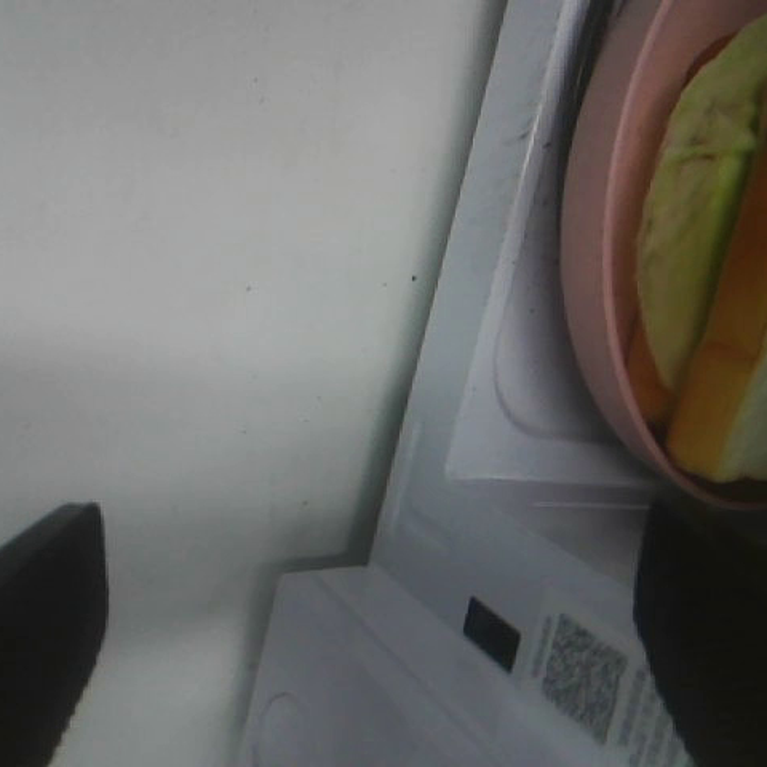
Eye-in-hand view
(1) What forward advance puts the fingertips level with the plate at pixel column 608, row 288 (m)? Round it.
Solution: Around 0.11 m.
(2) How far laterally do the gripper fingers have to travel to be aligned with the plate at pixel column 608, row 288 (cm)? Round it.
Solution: 7 cm right.
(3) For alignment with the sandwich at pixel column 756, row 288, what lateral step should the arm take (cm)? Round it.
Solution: 11 cm right.
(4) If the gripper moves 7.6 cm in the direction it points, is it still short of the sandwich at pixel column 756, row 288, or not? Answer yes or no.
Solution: Yes.
